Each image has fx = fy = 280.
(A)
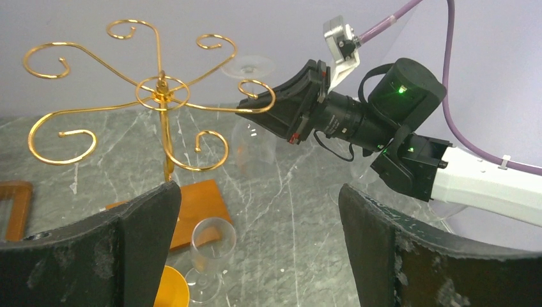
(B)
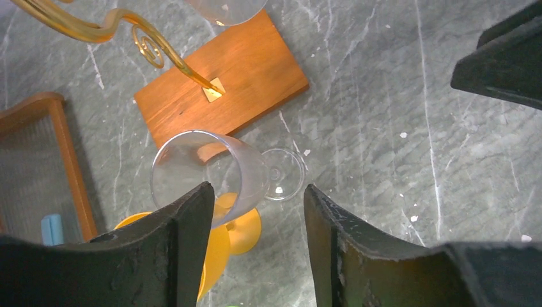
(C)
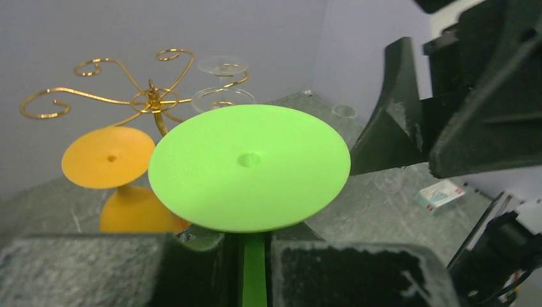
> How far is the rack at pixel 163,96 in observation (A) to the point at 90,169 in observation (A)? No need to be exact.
37 centimetres.
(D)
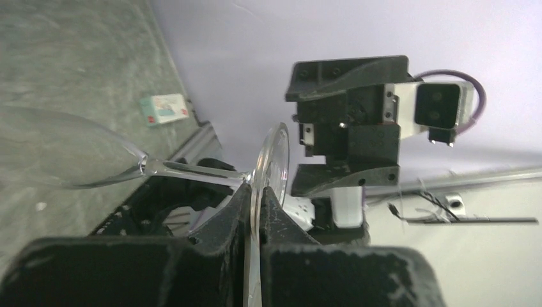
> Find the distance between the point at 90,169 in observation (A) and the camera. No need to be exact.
56 centimetres.
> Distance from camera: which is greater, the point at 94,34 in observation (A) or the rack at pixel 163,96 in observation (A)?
The point at 94,34 in observation (A).
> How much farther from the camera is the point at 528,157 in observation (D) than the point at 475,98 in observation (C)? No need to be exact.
54 centimetres.
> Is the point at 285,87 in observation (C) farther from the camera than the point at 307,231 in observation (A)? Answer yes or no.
Yes.
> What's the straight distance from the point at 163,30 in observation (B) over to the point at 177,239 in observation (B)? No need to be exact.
39 centimetres.
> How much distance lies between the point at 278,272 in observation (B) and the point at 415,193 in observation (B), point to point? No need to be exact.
19 centimetres.
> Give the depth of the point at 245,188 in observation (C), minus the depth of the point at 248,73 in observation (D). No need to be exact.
-61 centimetres.
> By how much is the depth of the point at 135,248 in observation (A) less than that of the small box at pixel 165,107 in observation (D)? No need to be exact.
46 centimetres.
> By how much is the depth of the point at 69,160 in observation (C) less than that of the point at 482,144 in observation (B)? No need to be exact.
6 centimetres.
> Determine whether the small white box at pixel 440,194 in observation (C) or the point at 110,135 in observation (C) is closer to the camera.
The point at 110,135 in observation (C).
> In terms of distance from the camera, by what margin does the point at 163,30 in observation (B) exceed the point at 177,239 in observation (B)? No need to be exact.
31 centimetres.
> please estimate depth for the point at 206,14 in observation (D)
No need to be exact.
66 centimetres.
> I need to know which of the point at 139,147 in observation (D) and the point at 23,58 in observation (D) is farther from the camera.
The point at 139,147 in observation (D).
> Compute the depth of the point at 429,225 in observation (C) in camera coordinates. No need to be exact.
63 centimetres.
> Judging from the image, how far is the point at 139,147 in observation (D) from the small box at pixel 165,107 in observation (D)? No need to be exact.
10 centimetres.
